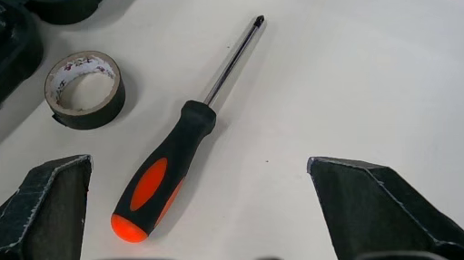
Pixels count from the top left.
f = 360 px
**Does the tape roll measure under 2 cm across? Yes or no?**
no

**which way must the tape roll travel sideways to end up centred in the photo?**
right

**Relative to the black-and-orange screwdriver near <149, 195>, how far left/right, up/down and forward/back is the tape roll near <84, 85>, using the camera's directions? Measure in cm.**
left 4.7 cm, then up 6.9 cm, then forward 4.6 cm

